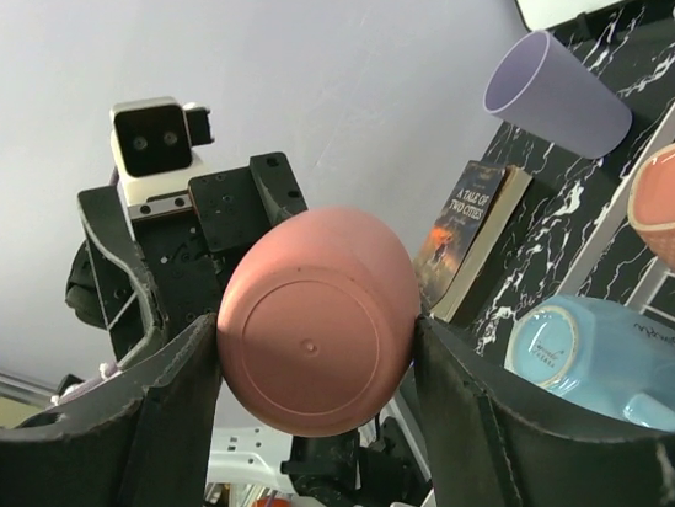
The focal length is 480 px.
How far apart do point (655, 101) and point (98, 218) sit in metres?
0.502

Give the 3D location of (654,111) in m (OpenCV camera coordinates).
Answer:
(0.303, -0.136, 0.466)

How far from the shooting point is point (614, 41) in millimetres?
569

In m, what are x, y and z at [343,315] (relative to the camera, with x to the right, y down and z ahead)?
(0.002, 0.016, 0.127)

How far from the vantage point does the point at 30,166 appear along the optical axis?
2.187ft

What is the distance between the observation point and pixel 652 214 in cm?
23.6

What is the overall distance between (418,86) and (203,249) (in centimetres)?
55.0

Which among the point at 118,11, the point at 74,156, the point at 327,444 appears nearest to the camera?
the point at 327,444

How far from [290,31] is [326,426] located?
0.652 m

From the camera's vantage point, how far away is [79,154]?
0.674 metres

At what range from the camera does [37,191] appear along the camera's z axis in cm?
67.8

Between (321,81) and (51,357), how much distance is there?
0.603 m

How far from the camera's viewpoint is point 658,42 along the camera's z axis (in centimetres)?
50.1

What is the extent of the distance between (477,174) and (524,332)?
44.9cm

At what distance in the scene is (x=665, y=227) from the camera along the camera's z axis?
227 mm

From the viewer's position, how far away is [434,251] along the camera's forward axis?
0.697m

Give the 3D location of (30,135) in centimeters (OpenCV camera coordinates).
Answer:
(-42.7, -16.3, 65.6)

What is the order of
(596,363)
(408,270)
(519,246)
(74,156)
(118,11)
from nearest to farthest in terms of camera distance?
(408,270), (596,363), (519,246), (118,11), (74,156)

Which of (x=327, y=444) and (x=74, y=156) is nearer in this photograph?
(x=327, y=444)

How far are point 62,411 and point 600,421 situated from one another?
0.082 meters

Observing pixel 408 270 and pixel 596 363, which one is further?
pixel 596 363

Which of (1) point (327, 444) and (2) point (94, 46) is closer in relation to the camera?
(1) point (327, 444)

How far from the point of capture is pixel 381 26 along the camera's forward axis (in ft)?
2.278
